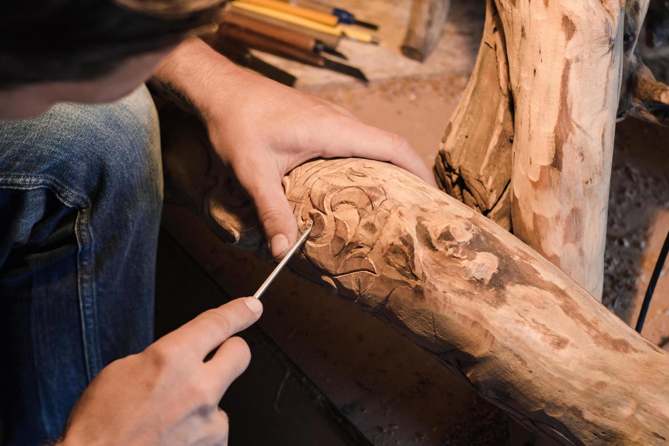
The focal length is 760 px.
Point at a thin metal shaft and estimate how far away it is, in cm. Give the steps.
Pixel: (283, 263)
Edge pixels: (255, 297), (313, 223)
Apparent size = √((313 − 255)² + (297 − 223)²) = 94 px
Actual size ≈ 8.0 cm
Distance from the camera = focal length × actual size / apparent size = 760 × 8.0 / 94 = 64.7 cm
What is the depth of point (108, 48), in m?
0.48
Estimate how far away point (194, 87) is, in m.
0.76
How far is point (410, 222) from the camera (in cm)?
64.2
